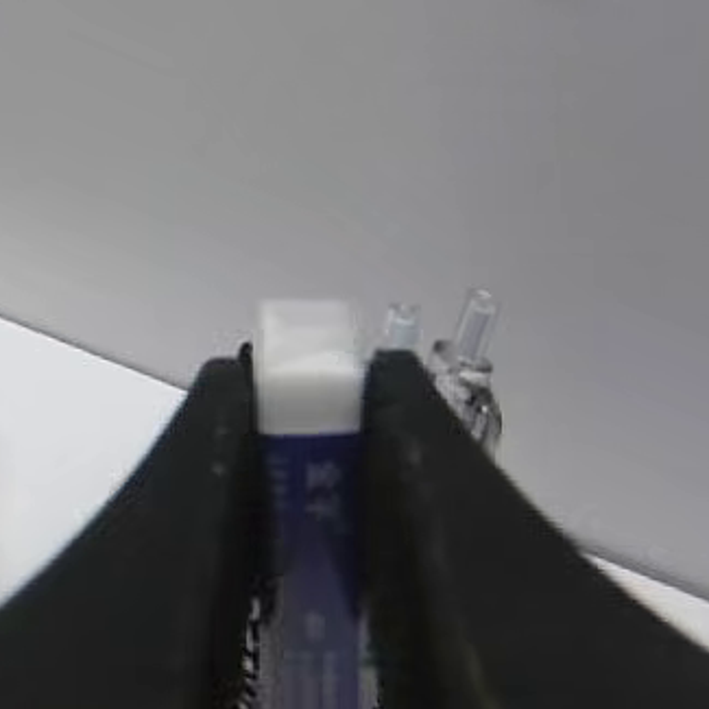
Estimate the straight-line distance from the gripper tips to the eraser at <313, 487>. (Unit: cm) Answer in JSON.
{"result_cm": 1}
